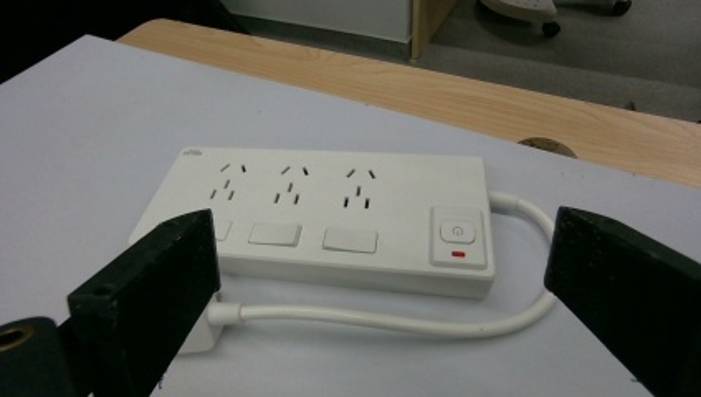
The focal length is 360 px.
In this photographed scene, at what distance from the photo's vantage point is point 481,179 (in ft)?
0.712

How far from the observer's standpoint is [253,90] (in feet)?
1.130

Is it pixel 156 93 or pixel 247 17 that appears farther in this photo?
pixel 247 17

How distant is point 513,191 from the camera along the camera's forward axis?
9.44 inches

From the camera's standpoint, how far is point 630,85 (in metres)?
1.194

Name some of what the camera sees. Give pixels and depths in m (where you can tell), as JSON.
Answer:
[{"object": "strip", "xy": [331, 219], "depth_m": 0.211}, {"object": "switch", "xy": [457, 230], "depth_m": 0.194}, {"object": "cable", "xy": [389, 318]}]

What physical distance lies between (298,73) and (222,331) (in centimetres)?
28.5

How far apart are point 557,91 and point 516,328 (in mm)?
1275

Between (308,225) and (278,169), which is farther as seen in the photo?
(278,169)

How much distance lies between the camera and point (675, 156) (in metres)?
0.269

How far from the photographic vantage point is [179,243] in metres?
0.075

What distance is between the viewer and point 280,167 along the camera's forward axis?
241 mm

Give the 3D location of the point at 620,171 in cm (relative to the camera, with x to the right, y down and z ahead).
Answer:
(18.3, -1.8, 24.1)

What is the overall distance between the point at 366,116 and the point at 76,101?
30.2 centimetres

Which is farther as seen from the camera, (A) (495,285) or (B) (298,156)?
(B) (298,156)

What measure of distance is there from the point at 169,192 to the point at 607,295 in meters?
0.239

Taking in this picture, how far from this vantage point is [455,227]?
0.641 feet

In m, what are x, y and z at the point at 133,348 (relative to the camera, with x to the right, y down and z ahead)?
(-0.037, 0.026, 0.061)
